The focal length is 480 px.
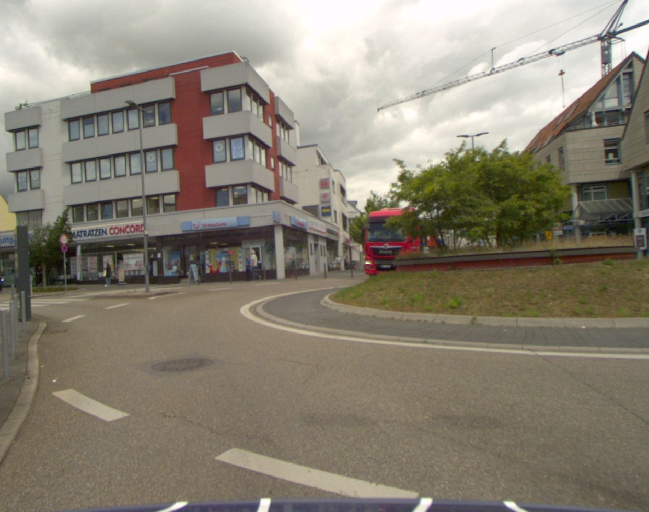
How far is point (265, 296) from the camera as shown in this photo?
1914 centimetres

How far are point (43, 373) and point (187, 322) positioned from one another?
17.7ft

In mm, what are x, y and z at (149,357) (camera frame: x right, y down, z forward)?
(-3178, 1811, 8170)

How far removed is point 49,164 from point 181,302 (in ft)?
95.9

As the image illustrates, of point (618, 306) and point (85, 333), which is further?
point (85, 333)

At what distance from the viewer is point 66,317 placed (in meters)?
14.3

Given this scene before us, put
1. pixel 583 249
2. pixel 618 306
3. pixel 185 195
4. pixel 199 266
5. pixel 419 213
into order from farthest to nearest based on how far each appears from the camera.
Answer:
pixel 185 195 → pixel 199 266 → pixel 419 213 → pixel 583 249 → pixel 618 306

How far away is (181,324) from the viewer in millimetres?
11991

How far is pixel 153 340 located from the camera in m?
9.82

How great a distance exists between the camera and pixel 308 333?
32.9 ft

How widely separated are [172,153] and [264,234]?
1159 centimetres

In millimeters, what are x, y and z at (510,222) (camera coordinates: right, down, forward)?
(5308, -991, 14738)

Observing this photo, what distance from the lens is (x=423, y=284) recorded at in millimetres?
13143

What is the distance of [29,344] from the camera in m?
9.15

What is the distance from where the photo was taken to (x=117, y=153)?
3613 cm

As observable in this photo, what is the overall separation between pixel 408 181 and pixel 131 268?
24.2 meters

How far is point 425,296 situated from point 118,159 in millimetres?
32310

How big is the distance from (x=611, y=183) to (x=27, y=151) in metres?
49.2

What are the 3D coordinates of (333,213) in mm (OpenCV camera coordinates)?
(610, -4742, 53458)

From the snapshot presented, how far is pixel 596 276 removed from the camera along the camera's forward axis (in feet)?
39.0

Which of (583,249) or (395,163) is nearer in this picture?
(583,249)

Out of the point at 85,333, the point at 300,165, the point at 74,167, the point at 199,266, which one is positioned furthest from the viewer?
the point at 300,165

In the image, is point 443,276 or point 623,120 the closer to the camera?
point 443,276
